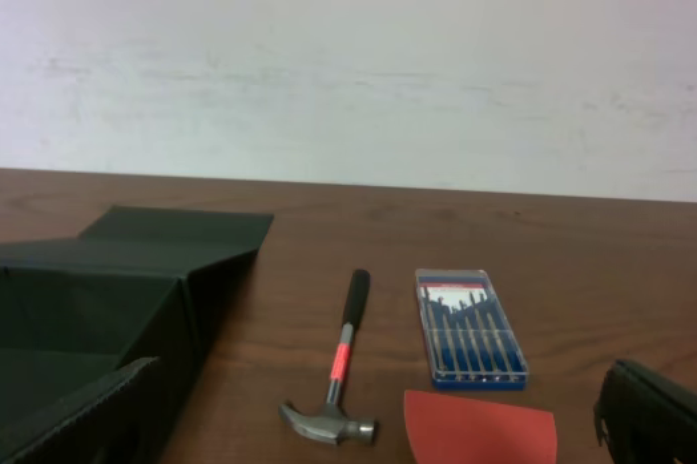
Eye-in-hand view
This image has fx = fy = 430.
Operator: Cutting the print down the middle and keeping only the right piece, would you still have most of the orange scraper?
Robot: yes
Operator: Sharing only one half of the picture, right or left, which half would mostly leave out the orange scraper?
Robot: left
